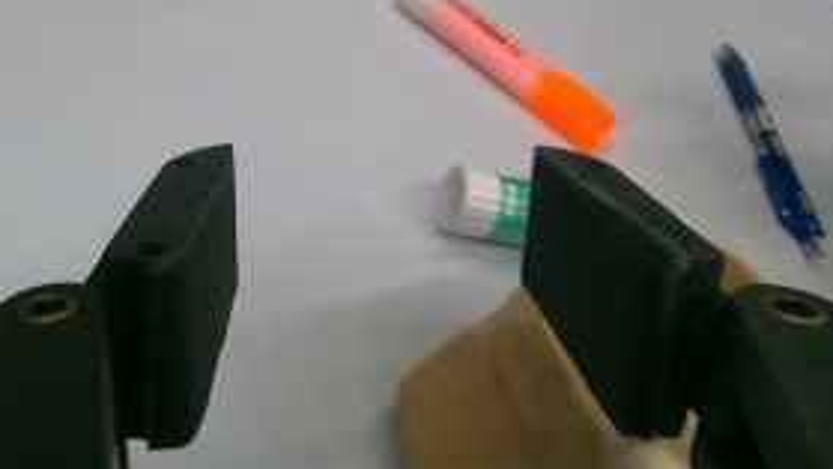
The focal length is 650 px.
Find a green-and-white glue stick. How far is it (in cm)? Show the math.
Location: (482, 201)
Edges: (478, 241), (489, 174)
Size in pixels = sqrt((489 - 478)**2 + (241 - 174)**2) = 68 px
Physical size ~ 2.5 cm
Depth = focal length * physical size / size in pixels = 650 * 2.5 / 68 = 23.9 cm
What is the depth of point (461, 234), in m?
0.237
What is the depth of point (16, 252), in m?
0.190
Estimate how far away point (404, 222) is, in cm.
24.1
